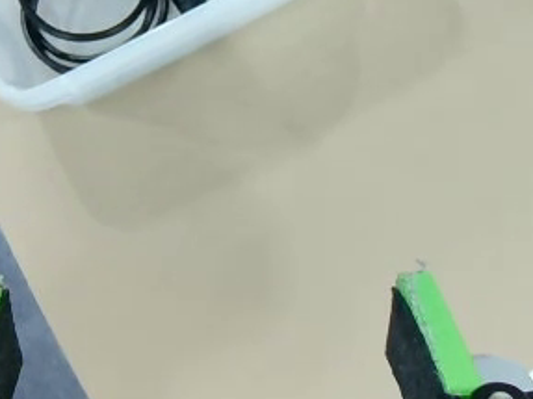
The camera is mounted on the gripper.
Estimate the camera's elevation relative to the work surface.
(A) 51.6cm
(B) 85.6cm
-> (A)
